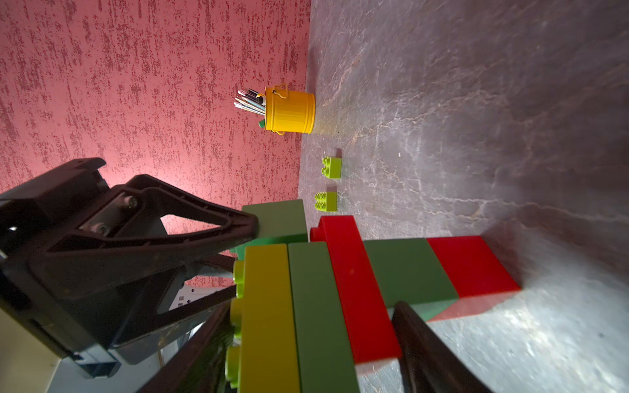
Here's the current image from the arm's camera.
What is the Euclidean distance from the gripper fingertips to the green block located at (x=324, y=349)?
1.7 cm
